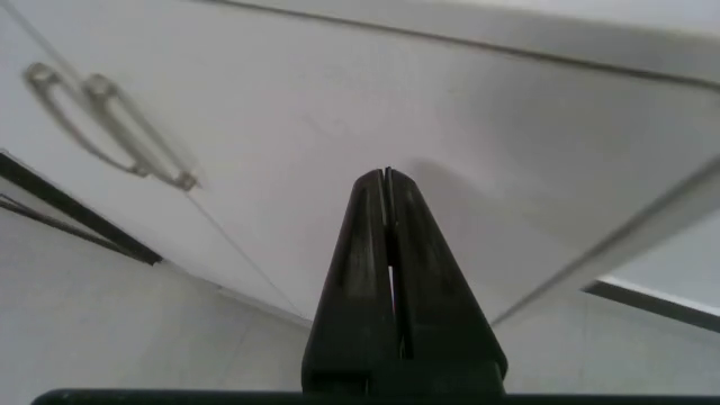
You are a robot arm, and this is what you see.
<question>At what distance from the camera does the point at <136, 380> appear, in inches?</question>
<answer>Its depth is about 32.9 in.</answer>
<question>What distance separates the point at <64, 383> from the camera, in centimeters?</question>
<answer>Its depth is about 85.4 cm.</answer>
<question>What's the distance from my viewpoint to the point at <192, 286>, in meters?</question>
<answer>I'd estimate 0.911 m.</answer>
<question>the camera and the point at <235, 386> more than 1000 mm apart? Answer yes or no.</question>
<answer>No.</answer>
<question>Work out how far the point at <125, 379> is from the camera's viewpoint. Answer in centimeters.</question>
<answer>Estimated at 84.0 cm.</answer>
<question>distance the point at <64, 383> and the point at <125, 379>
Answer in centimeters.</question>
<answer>Somewhere around 15.2 cm.</answer>
